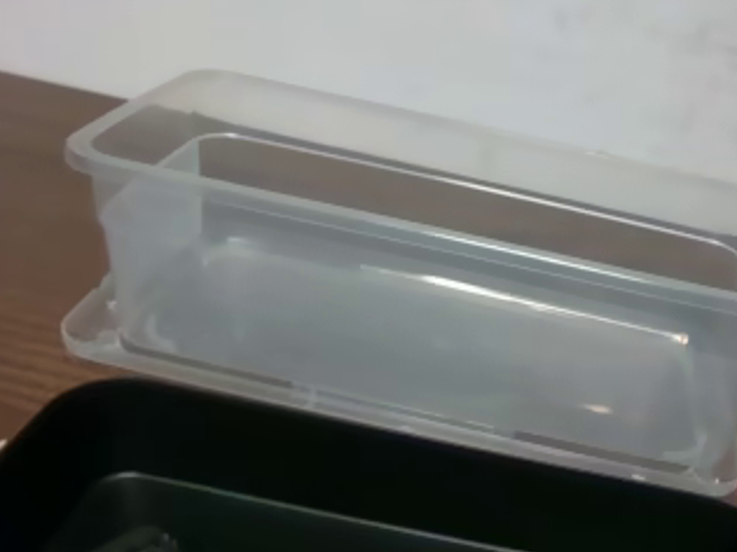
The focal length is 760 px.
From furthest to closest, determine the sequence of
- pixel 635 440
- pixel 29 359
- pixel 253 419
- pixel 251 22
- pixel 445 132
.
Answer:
1. pixel 251 22
2. pixel 445 132
3. pixel 29 359
4. pixel 635 440
5. pixel 253 419

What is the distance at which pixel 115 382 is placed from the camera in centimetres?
29.6

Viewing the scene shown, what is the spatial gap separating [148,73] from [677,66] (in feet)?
1.346

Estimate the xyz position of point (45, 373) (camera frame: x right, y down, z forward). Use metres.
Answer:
(-0.140, 0.044, 0.367)

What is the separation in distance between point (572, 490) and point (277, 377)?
0.503 ft

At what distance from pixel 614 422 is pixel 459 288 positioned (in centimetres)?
9.9

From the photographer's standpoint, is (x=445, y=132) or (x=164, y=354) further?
(x=445, y=132)

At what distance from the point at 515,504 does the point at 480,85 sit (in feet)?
1.230

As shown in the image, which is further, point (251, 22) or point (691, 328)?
point (251, 22)

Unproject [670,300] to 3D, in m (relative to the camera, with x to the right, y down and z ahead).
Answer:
(0.120, 0.010, 0.288)

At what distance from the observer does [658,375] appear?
31.8 cm

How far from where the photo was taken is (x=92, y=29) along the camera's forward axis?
2.103 feet

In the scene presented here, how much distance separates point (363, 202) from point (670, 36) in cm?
26.5

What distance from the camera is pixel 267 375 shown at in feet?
1.213

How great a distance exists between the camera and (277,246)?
0.333 meters

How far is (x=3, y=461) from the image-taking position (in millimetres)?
260

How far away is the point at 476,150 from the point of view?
1.360ft

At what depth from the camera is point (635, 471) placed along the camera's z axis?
33.0 cm

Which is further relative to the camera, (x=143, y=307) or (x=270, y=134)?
(x=270, y=134)

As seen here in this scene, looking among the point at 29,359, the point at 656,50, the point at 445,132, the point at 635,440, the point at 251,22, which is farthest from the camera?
the point at 251,22

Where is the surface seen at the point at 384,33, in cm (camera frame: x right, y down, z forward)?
(1.5, -18.0, 57.9)

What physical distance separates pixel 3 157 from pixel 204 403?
1.077 ft

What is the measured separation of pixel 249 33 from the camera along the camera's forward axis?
60.7 centimetres
